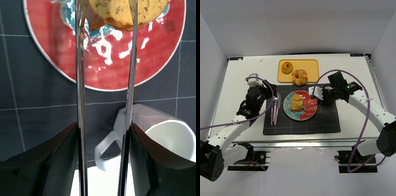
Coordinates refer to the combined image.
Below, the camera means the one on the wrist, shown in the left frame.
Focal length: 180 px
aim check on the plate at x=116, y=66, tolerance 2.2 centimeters No
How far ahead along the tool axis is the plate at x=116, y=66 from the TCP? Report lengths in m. 0.131 meters
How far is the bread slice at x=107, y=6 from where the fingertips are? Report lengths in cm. 15.8 centimeters
